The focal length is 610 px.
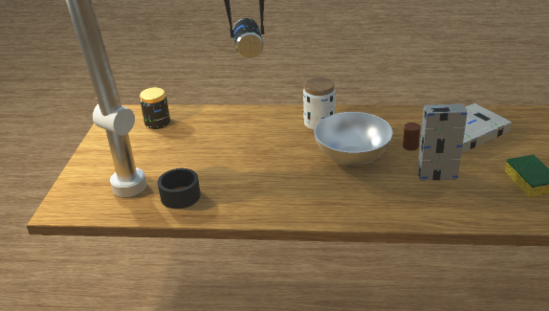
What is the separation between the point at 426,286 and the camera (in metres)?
1.972

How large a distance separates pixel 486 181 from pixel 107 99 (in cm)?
86.7

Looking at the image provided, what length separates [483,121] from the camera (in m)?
1.566

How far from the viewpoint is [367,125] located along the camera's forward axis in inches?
60.83

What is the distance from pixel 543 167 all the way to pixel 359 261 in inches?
33.50

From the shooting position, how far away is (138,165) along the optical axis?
60.13 inches

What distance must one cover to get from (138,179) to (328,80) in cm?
55.3

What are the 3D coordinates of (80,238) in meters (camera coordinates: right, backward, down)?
(-0.718, -2.261, 0.309)

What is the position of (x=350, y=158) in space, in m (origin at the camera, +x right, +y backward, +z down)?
(0.176, -1.409, 0.007)

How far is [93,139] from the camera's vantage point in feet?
5.389

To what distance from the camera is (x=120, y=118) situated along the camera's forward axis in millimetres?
1311

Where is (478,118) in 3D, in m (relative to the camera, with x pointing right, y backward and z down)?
(0.532, -1.579, -0.097)

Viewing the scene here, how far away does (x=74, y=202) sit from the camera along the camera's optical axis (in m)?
1.411

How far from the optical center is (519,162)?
1.395 m

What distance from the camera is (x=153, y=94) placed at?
1.637 m
